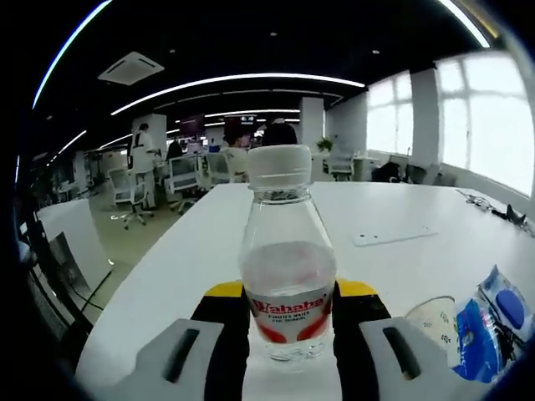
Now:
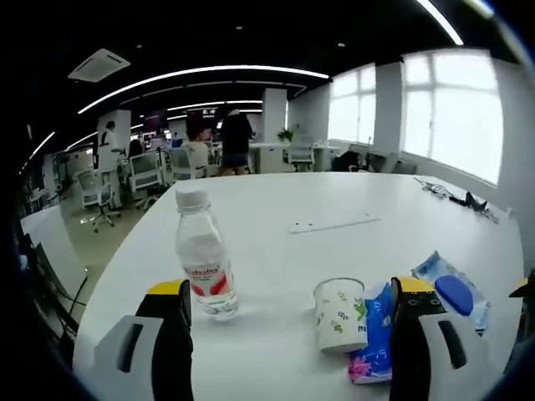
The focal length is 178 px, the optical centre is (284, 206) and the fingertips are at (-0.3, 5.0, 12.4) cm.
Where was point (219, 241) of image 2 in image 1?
[329, 250]
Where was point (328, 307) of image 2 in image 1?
[430, 332]
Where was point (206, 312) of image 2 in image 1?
[274, 359]
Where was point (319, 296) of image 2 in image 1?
[418, 318]
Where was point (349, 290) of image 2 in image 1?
[448, 310]
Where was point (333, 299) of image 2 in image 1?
[435, 322]
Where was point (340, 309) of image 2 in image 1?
[443, 333]
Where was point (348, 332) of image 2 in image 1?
[449, 356]
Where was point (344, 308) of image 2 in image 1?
[447, 331]
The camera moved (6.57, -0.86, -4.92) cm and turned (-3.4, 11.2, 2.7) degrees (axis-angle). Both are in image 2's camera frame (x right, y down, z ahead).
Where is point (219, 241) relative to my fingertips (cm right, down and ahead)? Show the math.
Match in image 1: (329, 250)
Lens distortion: too large to triangulate
Depth ≈ 15.6 cm
Right of the camera ≈ -6.1 cm
Down from the camera ≈ 3.3 cm
Offset = (right, down, depth) − fingertips = (-6.1, 3.3, 15.6) − (-0.3, 5.0, 12.4) = (-5.8, -1.7, 3.2) cm
Between the fingers? no
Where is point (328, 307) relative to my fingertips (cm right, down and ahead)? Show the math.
Match in image 1: (430, 332)
Lens distortion: too large to triangulate
Depth ≈ 16.3 cm
Right of the camera ≈ 4.6 cm
Down from the camera ≈ 10.8 cm
Offset = (right, down, depth) − fingertips = (4.6, 10.8, 16.3) − (-0.3, 5.0, 12.4) = (4.9, 5.8, 3.9) cm
Between the fingers? no
